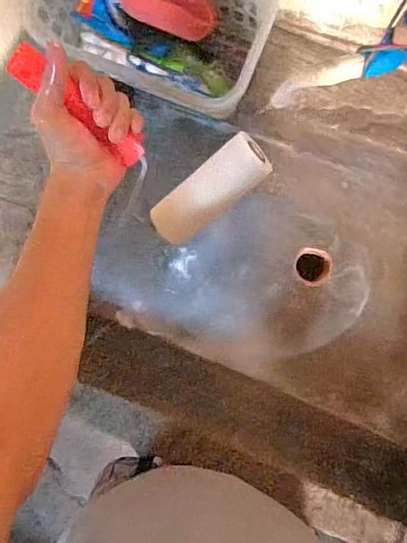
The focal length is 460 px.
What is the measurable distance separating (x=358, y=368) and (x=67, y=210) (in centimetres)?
52.0

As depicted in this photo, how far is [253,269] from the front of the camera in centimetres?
74.7

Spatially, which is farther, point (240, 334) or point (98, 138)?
point (240, 334)

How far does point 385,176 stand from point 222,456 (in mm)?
495

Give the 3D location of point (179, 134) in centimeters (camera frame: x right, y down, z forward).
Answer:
(-3.9, -22.5, 76.9)

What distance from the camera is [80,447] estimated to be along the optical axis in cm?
59.3

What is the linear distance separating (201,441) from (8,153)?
46.7cm

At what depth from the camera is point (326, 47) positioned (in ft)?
2.058

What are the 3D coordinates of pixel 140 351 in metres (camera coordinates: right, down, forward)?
(-0.090, 0.116, 0.664)

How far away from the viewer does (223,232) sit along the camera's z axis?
2.460ft

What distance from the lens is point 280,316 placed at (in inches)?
29.03

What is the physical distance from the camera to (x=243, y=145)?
0.449 m

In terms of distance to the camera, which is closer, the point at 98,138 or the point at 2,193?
the point at 98,138

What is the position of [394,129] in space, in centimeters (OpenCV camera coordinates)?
(25.2, -18.6, 60.8)

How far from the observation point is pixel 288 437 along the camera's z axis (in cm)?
63.9

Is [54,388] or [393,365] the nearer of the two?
[54,388]

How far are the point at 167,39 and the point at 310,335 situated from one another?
47.6cm

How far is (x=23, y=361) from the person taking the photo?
1.072 feet

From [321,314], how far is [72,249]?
1.518 feet

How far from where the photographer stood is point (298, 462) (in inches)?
23.84

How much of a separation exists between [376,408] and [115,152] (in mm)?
543

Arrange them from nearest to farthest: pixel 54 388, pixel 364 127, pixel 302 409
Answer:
pixel 54 388
pixel 364 127
pixel 302 409

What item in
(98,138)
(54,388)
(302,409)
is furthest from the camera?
(302,409)
